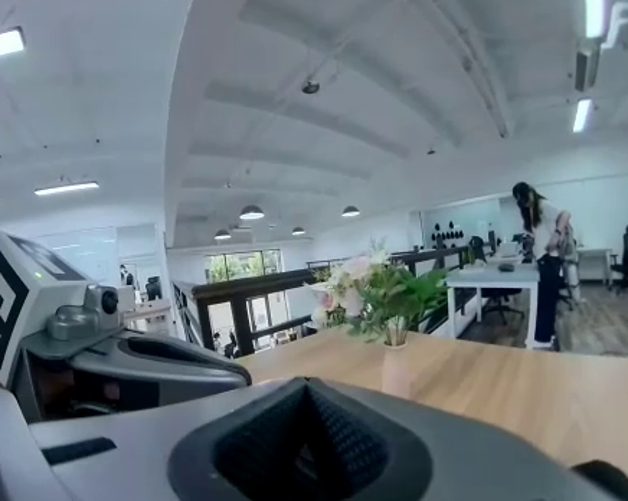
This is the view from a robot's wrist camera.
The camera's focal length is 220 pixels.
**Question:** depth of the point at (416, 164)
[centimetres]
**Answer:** 548.8

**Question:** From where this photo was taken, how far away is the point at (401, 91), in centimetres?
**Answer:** 304.0

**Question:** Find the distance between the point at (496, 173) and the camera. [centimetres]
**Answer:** 413.8

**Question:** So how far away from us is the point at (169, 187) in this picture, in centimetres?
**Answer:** 231.1

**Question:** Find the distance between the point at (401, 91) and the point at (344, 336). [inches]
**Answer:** 154.5

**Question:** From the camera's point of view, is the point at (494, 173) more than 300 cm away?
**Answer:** Yes.

